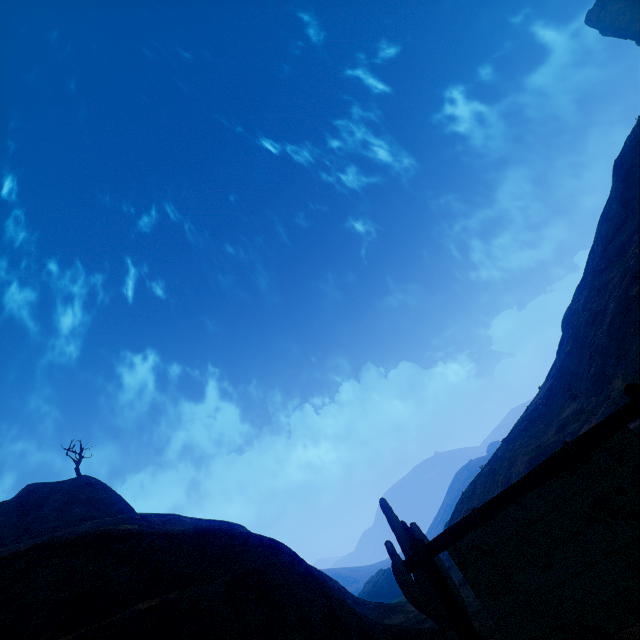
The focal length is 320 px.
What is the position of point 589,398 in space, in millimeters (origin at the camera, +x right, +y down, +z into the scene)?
(19857, 5784, 23578)

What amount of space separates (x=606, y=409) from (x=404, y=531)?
16.4 metres

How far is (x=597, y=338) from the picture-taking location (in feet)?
84.3

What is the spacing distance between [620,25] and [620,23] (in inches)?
13.4

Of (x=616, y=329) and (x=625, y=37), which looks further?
(x=625, y=37)

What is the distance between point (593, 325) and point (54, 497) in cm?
4903

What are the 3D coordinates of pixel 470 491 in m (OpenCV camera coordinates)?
(18.94, 21.59, 40.28)

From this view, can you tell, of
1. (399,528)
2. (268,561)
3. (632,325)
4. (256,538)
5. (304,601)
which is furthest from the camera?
(632,325)

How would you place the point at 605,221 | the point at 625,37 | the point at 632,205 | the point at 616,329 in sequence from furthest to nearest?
the point at 625,37, the point at 605,221, the point at 632,205, the point at 616,329

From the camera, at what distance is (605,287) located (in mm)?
30219

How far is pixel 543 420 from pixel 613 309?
16316mm

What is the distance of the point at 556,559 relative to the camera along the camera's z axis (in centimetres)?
319

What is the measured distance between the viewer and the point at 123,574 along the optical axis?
25.5ft

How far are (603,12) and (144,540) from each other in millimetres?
108506

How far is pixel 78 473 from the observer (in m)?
30.7

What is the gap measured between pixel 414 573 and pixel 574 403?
25.8 meters

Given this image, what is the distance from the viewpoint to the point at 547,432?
30844 millimetres

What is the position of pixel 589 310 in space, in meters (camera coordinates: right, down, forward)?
(26.95, -0.95, 32.00)

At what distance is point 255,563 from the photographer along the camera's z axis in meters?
8.24

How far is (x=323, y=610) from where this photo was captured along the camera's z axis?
7594mm

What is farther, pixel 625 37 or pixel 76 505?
pixel 625 37

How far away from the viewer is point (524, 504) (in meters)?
3.46
